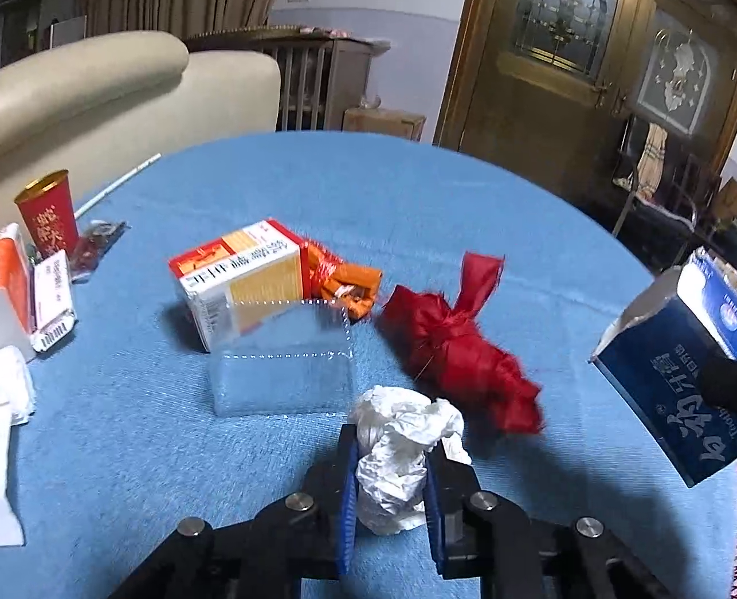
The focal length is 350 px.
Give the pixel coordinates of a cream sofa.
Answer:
(71,101)

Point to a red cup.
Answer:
(48, 215)

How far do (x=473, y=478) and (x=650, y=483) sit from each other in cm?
19.2

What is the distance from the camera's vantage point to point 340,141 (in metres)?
0.580

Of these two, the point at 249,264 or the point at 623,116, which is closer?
the point at 249,264

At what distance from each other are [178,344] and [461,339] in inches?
7.01

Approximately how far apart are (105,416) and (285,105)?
2.082m

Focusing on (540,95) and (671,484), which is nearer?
(671,484)

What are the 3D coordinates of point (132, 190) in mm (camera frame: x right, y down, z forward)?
(-323, -160, 391)

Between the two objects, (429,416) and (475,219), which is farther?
(475,219)

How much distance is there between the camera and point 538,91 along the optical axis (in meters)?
1.924

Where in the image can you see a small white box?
(54,301)

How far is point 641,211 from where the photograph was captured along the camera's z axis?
5.118ft

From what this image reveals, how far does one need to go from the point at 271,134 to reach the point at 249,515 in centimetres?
62.6

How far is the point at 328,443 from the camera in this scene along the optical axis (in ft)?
0.558

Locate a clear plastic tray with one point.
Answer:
(283, 364)

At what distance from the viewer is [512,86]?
1.967 metres

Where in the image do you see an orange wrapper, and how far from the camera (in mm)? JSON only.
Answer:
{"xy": [346, 284], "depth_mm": 242}

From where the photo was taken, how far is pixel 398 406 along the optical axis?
0.112m

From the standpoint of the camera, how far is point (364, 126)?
198.7 centimetres

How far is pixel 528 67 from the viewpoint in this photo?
1.839 m

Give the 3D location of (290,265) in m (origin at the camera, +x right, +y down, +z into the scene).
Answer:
(-0.049, -0.022, 0.218)

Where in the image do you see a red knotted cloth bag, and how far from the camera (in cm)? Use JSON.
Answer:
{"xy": [461, 341], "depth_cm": 19.0}
